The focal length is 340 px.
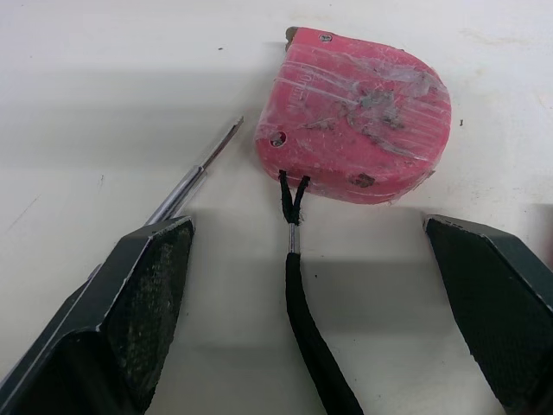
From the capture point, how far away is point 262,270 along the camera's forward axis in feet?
0.32

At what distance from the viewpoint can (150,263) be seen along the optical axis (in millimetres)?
69

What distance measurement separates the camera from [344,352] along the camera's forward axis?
8.6 centimetres

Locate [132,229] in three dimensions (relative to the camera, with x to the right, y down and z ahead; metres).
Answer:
(-0.044, 0.007, 0.103)

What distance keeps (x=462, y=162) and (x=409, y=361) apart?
68 mm

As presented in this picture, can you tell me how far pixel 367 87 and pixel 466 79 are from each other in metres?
0.05

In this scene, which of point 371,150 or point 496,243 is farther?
point 371,150

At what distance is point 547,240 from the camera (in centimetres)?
10.0

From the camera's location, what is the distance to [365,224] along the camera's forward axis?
0.10 metres

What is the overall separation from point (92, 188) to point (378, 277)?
0.09 metres

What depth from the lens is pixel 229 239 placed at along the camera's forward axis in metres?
0.10

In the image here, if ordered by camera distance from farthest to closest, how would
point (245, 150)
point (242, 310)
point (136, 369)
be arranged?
point (245, 150)
point (242, 310)
point (136, 369)

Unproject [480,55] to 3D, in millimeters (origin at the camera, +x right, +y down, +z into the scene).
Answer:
(81, -60, 131)

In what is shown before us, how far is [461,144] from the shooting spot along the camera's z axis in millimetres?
115

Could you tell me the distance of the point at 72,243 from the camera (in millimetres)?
101

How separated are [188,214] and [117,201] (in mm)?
24

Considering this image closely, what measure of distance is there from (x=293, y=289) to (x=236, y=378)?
0.088ft

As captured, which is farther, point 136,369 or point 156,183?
point 156,183

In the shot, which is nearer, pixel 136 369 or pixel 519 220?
pixel 136 369

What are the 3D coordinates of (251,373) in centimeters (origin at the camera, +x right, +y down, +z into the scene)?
(-0.6, 4.2, 8.4)

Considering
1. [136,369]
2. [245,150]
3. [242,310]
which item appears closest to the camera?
[136,369]

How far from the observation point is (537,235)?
0.331 feet

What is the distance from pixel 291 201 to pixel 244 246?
0.064 feet
